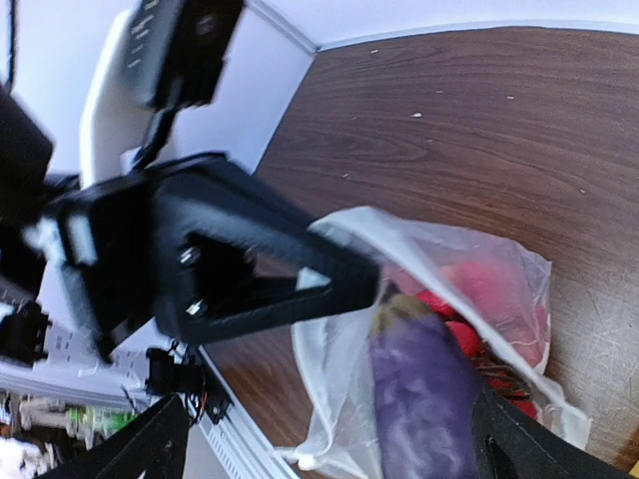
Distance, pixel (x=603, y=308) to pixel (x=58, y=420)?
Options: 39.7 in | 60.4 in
60.4 in

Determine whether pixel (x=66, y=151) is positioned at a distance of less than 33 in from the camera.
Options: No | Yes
Yes

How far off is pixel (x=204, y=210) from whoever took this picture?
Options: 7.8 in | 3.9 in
3.9 in

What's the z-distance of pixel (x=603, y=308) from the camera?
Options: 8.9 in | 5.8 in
8.9 in

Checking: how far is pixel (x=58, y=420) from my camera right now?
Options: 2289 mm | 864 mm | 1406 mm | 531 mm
864 mm

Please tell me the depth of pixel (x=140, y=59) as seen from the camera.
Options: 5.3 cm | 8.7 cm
8.7 cm

